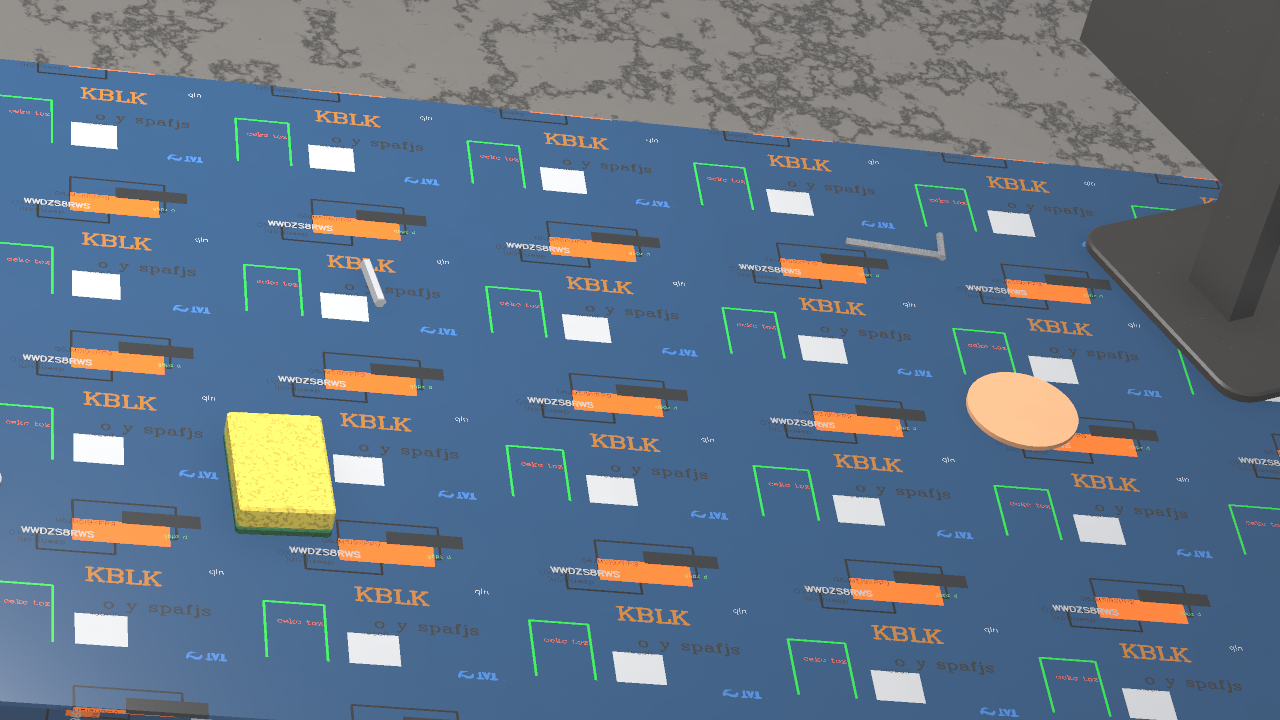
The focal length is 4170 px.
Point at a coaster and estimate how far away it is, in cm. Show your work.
Pixel: (1022, 411)
Endpoints: (968, 393), (1076, 429)
Size in the image = √((1076 − 968)² + (429 − 393)²) = 114 px
Real size ≈ 8.6 cm
Depth = focal length × real size ÷ size in the image = 4170 × 8.6 ÷ 114 = 314.6 cm
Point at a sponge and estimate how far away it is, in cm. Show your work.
Pixel: (278, 475)
Endpoints: (228, 474), (329, 474)
Size in the image = 329 − 228 = 101 px
Real size ≈ 7.1 cm
Depth = focal length × real size ÷ size in the image = 4170 × 7.1 ÷ 101 = 293.1 cm
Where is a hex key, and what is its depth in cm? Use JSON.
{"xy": [902, 249], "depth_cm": 328.4}
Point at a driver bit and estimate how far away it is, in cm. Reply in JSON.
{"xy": [372, 283], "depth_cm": 310.8}
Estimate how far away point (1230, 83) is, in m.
3.27
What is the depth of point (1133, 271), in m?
3.31
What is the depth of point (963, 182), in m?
3.38
